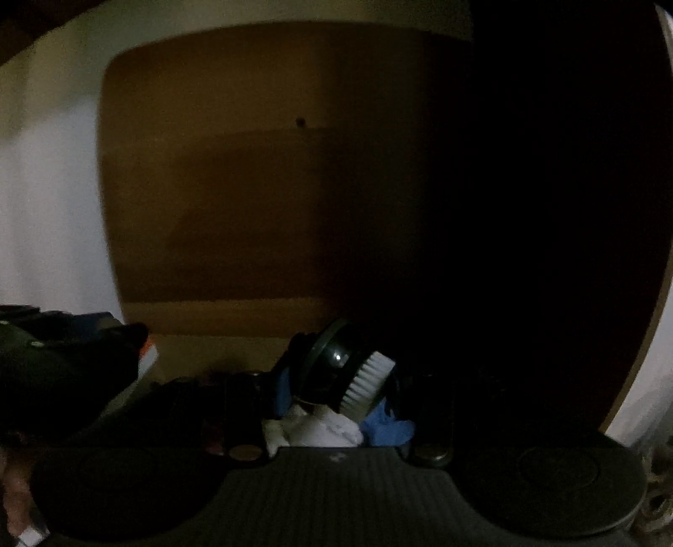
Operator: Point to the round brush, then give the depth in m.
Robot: 358,375, 0.110m
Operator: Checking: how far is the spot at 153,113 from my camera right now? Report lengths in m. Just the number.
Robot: 0.182
